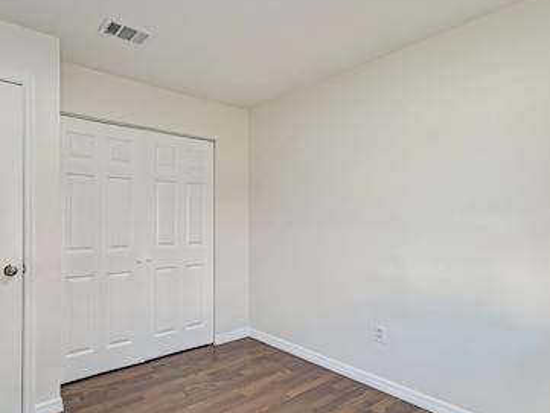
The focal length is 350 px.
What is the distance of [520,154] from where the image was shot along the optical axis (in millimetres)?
2196

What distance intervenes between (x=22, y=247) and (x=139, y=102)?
1474mm

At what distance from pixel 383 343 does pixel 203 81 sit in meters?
2.41

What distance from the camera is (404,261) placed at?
2599mm

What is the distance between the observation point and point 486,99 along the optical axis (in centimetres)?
231

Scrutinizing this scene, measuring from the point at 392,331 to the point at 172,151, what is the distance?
7.27 ft

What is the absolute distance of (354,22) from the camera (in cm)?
222

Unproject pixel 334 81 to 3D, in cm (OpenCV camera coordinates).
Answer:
(42, -98, 299)

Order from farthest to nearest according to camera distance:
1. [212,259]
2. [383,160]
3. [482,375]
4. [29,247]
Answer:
[212,259], [383,160], [482,375], [29,247]

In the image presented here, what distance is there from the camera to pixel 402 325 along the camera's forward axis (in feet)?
8.48

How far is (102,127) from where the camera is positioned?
257cm

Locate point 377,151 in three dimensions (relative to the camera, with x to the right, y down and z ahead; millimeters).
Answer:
(675, -384, 2741)

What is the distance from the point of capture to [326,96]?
9.98 feet

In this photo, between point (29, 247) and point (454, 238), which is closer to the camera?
point (29, 247)

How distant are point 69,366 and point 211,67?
245 centimetres

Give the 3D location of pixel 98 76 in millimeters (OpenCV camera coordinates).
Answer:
(-1357, -981, 2501)

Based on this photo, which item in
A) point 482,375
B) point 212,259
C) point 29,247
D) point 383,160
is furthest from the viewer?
point 212,259

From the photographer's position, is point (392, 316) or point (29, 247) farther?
point (392, 316)

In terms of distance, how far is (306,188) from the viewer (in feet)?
10.3

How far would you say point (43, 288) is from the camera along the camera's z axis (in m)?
1.92

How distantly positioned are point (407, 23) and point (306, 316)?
2.22 metres

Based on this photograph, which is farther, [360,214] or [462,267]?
[360,214]

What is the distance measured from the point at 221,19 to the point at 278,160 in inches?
60.7
